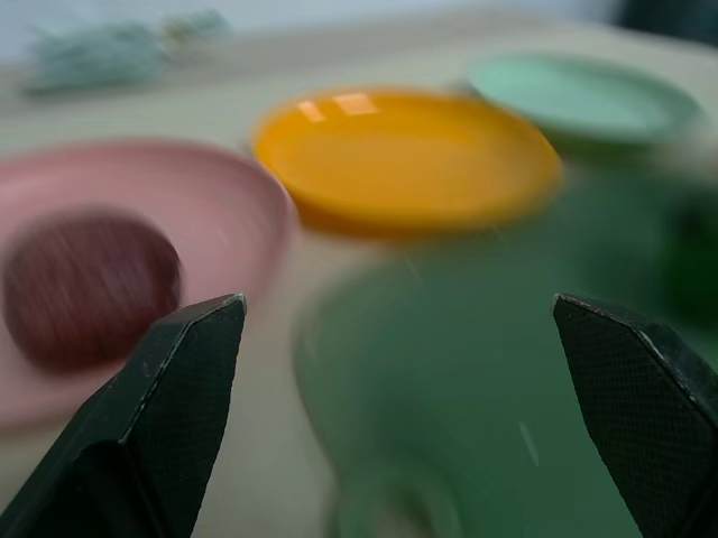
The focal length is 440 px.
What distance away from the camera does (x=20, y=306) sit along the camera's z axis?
0.488 feet

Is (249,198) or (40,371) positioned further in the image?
(249,198)

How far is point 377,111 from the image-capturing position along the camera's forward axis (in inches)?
14.45

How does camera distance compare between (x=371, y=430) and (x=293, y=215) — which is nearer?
(x=371, y=430)

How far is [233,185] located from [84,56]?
0.345 metres

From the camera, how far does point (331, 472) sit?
0.465 ft

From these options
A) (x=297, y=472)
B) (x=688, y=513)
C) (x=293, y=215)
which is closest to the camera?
(x=688, y=513)

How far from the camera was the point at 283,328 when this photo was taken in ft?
0.623

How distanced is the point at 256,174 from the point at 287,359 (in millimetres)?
121

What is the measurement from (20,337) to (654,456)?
0.614 feet

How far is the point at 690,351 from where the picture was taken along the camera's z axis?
2.70 inches

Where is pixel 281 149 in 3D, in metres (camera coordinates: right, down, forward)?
(-0.054, -0.085, 0.309)

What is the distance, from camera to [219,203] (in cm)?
25.5

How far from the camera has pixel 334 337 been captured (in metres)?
0.186

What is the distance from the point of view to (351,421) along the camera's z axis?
0.513 ft

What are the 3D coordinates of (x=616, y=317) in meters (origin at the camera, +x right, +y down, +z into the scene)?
(0.046, 0.008, 0.079)

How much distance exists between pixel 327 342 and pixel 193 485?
11.4 centimetres

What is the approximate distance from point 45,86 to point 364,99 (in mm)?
306

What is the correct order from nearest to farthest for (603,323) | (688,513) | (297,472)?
1. (688,513)
2. (603,323)
3. (297,472)

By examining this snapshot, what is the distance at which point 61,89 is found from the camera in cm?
41.3

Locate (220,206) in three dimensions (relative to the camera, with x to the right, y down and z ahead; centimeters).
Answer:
(-7.9, -3.7, 25.3)

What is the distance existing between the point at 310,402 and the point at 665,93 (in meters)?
0.436

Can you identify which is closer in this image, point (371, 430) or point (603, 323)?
point (603, 323)
